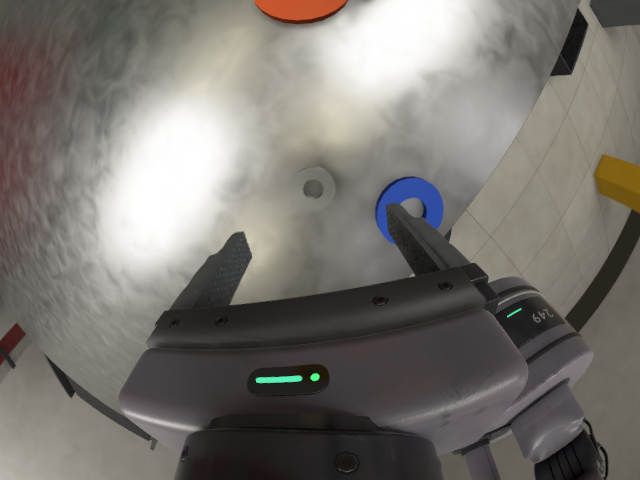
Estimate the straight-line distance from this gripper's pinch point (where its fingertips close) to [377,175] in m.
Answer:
0.16

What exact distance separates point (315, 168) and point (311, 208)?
52mm

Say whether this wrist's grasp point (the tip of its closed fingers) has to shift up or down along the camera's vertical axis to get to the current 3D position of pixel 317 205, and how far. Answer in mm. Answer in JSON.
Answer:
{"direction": "up", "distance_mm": 38}

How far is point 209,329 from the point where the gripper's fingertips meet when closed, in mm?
127

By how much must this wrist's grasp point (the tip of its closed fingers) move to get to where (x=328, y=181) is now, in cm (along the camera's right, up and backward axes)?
(1.4, 6.6, -11.0)

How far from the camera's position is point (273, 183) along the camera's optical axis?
0.31 metres

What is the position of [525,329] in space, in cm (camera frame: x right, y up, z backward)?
(35.8, -15.6, -29.5)

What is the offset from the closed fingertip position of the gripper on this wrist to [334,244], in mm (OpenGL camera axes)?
(24, -13, -161)

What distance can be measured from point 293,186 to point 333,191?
5.1 cm

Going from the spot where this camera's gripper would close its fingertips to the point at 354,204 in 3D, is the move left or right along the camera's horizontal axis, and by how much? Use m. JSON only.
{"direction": "right", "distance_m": 0.049}

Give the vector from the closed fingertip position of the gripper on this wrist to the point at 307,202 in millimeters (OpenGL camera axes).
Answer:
(-13, 41, -121)

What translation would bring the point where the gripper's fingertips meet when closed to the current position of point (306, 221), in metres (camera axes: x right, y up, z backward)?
(-0.015, 0.019, -0.146)

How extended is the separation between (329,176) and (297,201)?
0.170 ft

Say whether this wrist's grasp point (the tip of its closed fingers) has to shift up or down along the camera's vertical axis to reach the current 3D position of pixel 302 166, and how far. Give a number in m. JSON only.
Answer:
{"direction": "up", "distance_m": 0.087}

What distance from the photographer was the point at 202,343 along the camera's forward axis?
62mm

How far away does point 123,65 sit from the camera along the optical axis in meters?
0.22

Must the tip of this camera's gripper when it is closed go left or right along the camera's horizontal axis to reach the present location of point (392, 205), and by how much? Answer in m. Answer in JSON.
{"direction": "right", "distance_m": 0.056}

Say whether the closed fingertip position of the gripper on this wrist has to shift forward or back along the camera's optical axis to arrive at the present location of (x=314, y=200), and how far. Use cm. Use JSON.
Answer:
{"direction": "forward", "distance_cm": 12.0}

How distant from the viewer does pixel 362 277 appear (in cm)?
37.1

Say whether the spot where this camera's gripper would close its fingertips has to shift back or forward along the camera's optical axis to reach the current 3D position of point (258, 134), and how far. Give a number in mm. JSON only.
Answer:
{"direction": "forward", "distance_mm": 96}
